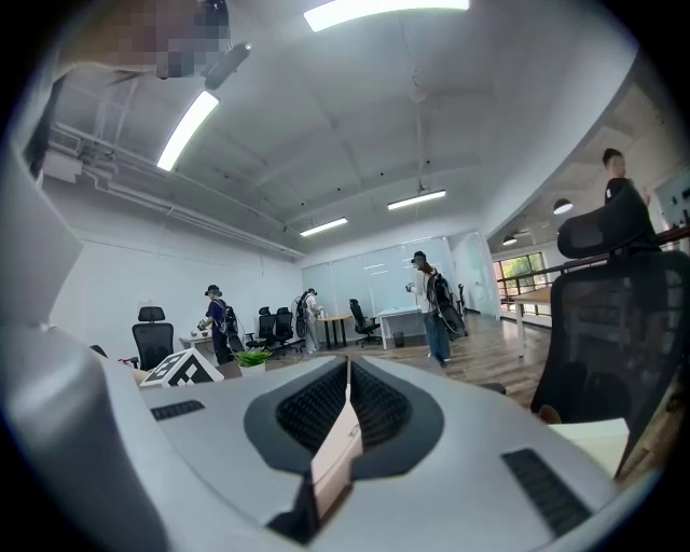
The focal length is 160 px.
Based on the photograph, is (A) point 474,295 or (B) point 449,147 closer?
(B) point 449,147

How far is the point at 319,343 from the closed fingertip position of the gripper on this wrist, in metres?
4.111

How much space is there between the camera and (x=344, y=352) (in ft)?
11.036

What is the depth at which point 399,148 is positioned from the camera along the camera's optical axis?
265.1 cm

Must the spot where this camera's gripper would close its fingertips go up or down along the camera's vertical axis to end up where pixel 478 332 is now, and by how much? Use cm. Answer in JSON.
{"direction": "down", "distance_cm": 113.2}

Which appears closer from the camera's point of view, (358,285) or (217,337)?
(217,337)

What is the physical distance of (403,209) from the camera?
4.249 meters

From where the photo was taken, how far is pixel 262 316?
139.86 inches

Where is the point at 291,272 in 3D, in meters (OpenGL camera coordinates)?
(-1.798, 0.110, -4.955)

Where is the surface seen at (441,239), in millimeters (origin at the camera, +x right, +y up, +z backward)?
(2390, 925, -3813)

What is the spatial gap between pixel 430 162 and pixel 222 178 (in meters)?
4.473

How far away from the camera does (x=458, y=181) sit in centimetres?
339.1

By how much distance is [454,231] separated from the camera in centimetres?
372.7

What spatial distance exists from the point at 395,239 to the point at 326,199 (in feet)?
6.889

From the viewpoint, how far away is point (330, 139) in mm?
2348

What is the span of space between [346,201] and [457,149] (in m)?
2.788

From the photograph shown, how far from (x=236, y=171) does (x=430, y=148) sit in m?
3.904

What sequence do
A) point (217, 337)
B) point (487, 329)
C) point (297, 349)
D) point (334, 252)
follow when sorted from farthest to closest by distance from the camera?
point (334, 252) > point (297, 349) > point (487, 329) > point (217, 337)

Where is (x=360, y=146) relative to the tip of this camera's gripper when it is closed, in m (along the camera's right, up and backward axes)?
(0.230, 2.482, -2.461)

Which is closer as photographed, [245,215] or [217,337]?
[217,337]

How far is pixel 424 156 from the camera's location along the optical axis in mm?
2814

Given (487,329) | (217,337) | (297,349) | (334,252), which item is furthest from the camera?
(334,252)

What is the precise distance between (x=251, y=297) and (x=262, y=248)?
1399mm

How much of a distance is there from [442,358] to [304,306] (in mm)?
3006

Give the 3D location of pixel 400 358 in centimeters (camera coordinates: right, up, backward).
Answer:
(88.8, -142.1, -254.4)

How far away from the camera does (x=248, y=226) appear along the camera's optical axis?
3.773 metres

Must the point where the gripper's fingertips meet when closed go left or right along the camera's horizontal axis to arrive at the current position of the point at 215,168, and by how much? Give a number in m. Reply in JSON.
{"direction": "left", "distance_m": 2.571}
